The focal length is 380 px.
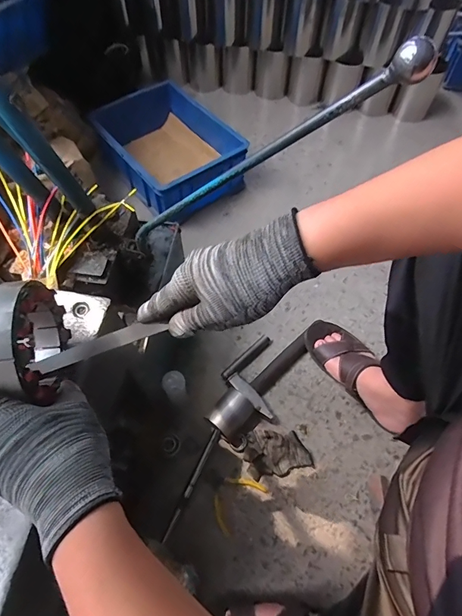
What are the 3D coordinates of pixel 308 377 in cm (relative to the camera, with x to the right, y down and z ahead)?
(17.2, 15.5, 85.9)

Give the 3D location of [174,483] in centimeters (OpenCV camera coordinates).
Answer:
(-10.9, 33.6, 72.4)

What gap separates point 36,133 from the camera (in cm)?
43.8

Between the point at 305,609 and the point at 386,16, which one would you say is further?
the point at 386,16

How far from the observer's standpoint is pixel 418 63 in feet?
0.916

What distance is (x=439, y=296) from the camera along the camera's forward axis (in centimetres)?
47.6

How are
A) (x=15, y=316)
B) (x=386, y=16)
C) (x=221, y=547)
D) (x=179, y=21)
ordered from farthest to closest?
(x=179, y=21)
(x=386, y=16)
(x=221, y=547)
(x=15, y=316)

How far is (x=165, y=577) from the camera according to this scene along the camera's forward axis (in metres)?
0.266

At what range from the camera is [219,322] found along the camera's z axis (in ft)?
1.051

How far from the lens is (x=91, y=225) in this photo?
1.879 ft

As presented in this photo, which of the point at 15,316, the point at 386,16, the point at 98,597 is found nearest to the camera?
the point at 98,597

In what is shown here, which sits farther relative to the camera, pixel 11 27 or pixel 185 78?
pixel 185 78

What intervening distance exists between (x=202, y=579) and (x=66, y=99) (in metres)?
1.281

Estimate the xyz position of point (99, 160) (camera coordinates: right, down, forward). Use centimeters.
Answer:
(-42.4, -47.3, 123.9)

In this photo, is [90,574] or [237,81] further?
[237,81]

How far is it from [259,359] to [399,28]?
40.89 inches

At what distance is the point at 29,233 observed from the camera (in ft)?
1.812

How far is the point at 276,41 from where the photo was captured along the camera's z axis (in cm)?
123.4

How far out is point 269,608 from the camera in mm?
616

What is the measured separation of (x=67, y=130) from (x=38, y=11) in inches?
10.94

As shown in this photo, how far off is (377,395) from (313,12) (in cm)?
110.8

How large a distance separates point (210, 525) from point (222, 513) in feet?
0.096

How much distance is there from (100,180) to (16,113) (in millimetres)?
908
